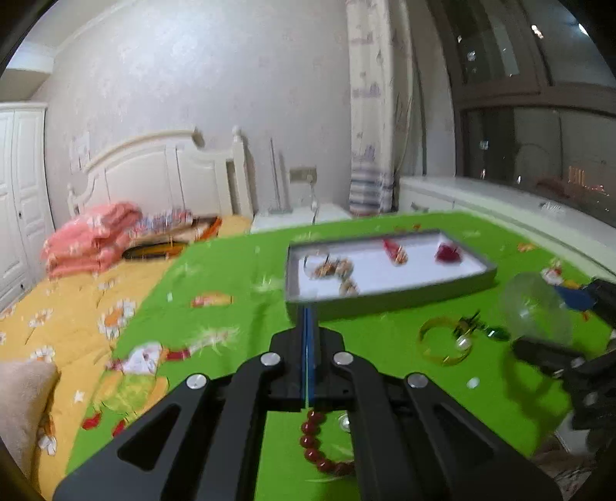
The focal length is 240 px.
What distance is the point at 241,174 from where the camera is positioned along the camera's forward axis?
1353 mm

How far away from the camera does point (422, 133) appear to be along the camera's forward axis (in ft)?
3.166

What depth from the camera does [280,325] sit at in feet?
0.845

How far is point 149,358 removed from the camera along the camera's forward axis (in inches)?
8.16

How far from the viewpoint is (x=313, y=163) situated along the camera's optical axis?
1.433 m

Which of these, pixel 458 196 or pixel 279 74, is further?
pixel 279 74

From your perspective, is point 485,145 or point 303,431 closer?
point 303,431

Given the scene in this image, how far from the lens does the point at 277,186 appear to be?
145.2 cm

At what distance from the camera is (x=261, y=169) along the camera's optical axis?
140.2cm

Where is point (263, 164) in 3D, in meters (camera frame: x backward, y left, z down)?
(-1.390, 0.273, -0.554)

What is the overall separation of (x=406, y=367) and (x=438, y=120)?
48.67 inches

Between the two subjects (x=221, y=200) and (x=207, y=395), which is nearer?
(x=207, y=395)

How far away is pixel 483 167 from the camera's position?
902 mm

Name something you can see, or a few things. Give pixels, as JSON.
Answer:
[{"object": "black cord", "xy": [496, 333]}]

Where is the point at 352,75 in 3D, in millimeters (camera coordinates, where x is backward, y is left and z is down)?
(-1076, -260, -1027)

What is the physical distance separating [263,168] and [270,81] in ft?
1.917

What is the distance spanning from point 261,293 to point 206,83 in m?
1.504

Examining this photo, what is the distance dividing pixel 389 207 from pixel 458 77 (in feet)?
2.743
